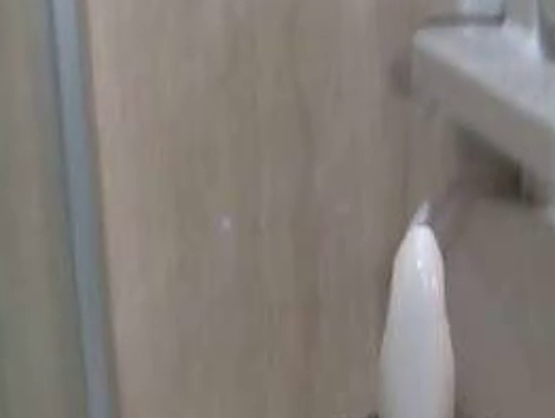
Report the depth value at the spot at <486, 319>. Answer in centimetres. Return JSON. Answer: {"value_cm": 59.6}
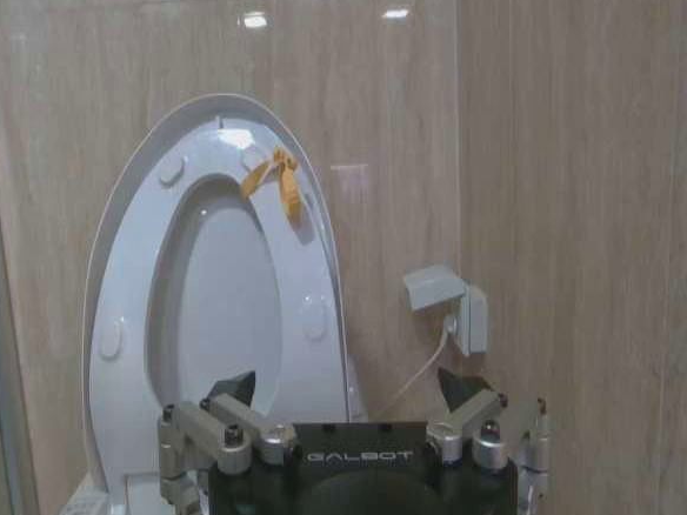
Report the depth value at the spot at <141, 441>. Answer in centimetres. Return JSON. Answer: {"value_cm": 53.5}
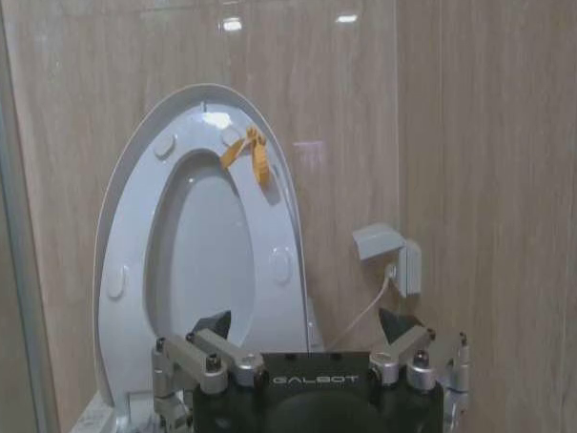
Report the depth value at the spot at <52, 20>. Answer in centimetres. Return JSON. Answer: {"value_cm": 85.8}
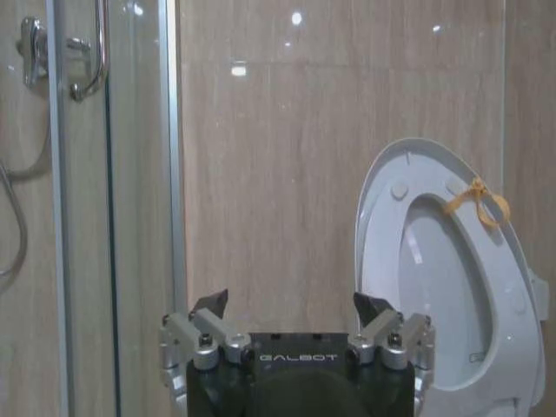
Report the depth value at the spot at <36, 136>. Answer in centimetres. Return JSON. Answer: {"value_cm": 76.4}
